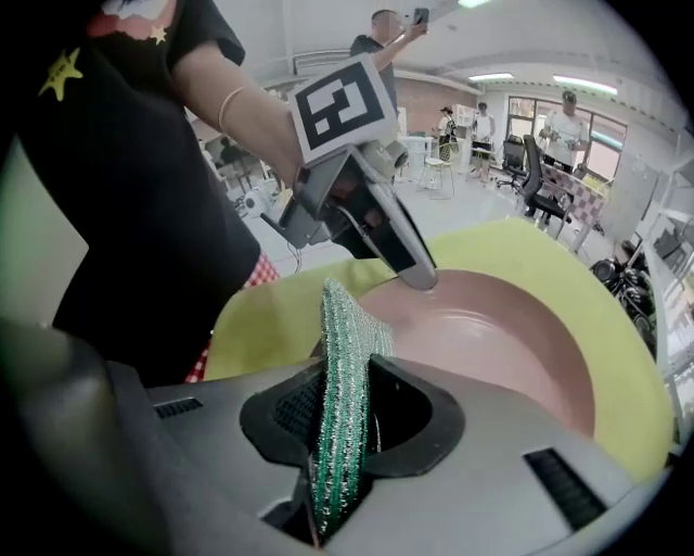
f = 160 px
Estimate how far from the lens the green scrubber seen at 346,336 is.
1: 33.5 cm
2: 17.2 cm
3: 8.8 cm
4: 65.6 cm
3

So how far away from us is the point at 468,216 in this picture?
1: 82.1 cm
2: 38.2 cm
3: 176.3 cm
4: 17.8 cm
3

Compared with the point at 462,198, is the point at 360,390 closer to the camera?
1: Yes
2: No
1

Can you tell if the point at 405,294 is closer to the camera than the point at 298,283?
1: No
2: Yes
2

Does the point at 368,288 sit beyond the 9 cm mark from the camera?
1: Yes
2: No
1

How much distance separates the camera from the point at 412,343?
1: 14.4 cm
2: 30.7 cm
1

